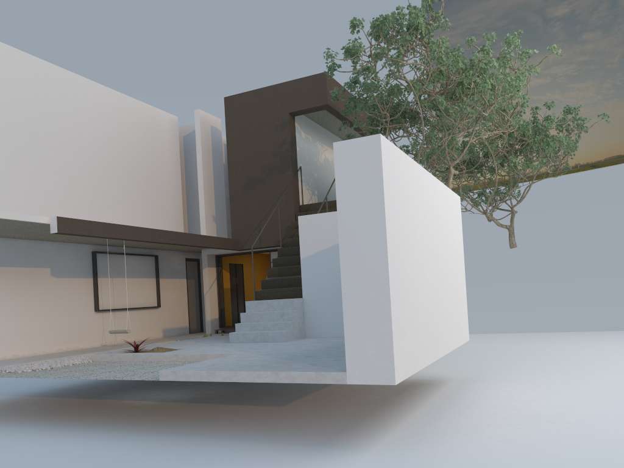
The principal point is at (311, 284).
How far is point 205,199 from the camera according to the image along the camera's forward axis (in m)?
13.9

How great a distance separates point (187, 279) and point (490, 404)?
9.55 m

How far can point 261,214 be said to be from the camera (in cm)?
1274

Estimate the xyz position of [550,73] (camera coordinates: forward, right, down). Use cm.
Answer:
(2039, 904, -801)

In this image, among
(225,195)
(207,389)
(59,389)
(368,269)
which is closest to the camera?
(368,269)

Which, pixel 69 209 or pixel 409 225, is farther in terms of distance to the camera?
pixel 69 209

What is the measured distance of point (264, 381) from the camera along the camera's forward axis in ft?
18.4

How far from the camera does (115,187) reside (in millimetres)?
12199

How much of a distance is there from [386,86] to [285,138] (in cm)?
289

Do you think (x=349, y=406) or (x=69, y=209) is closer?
(x=349, y=406)

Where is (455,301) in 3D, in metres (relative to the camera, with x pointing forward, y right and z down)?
(7.92, 2.11, 0.25)

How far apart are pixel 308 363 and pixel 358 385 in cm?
300

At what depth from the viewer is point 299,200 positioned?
12.6 metres

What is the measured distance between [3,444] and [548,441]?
234 inches

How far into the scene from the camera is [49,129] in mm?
10694

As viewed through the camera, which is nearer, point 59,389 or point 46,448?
point 46,448

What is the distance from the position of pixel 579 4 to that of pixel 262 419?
20.4 m

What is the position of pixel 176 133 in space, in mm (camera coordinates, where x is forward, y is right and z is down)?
(14268, -3596, -4007)

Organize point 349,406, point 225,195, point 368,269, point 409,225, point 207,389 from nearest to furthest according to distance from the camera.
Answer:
point 368,269 → point 409,225 → point 349,406 → point 207,389 → point 225,195

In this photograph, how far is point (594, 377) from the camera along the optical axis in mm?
8342

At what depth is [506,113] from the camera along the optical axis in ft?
38.9

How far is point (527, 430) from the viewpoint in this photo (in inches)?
218

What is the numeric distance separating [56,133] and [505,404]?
9.74 metres
